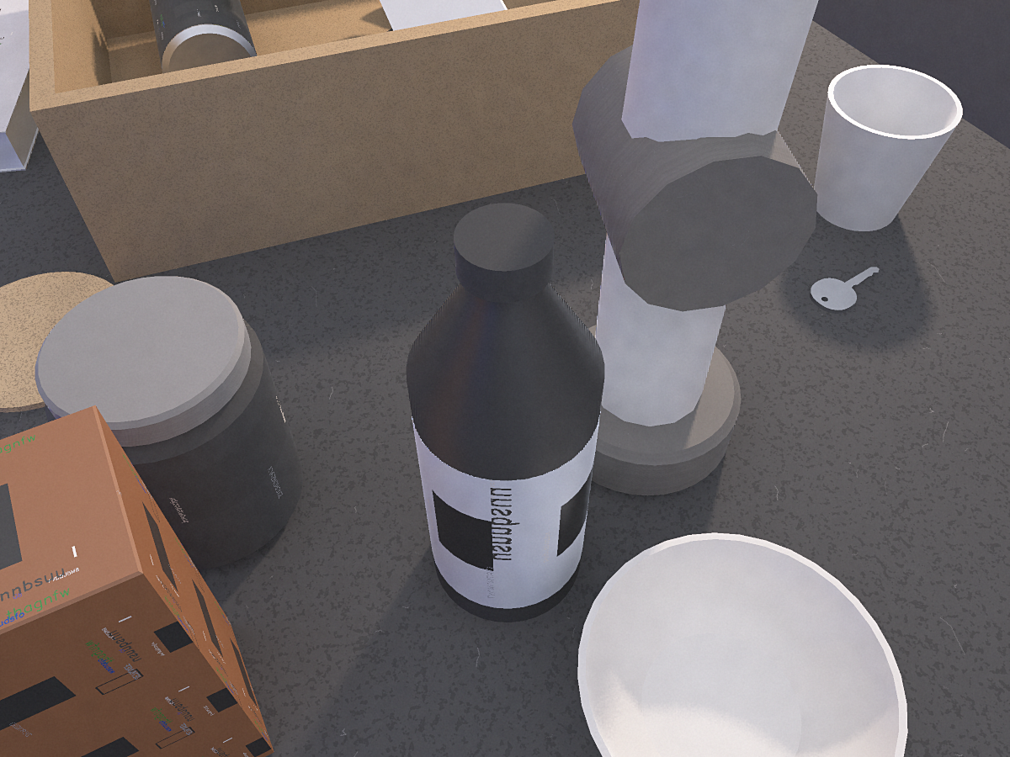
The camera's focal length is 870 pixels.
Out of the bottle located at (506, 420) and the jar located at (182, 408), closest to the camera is the bottle.
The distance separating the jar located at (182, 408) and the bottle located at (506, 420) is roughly 130 millimeters.
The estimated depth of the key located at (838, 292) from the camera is 514 millimeters.
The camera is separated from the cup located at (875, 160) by 502 millimeters.
